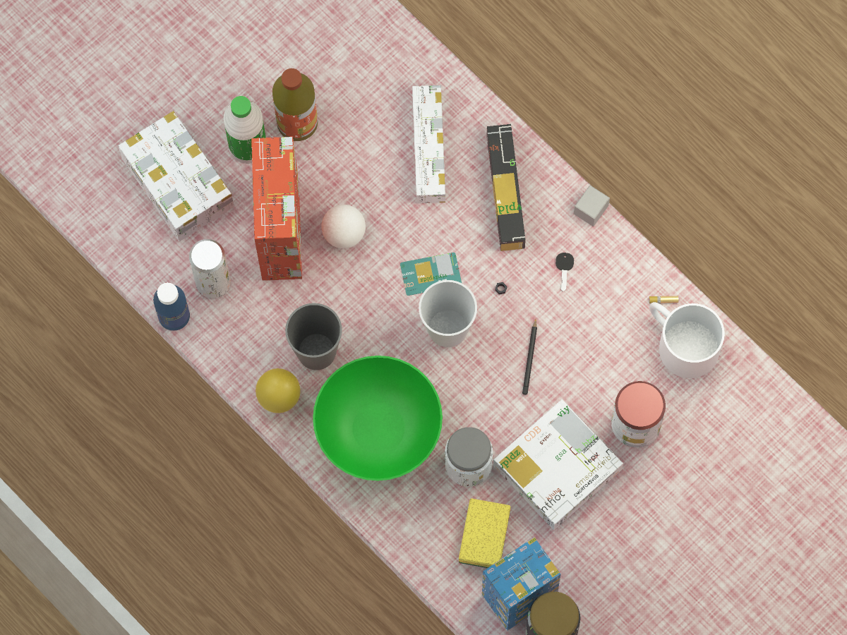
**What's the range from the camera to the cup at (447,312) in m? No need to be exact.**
4.7

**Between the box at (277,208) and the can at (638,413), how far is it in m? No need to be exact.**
0.6

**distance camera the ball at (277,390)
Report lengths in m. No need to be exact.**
4.6

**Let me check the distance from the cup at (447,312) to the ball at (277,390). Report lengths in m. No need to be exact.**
0.3

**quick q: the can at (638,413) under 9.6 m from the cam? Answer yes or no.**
yes

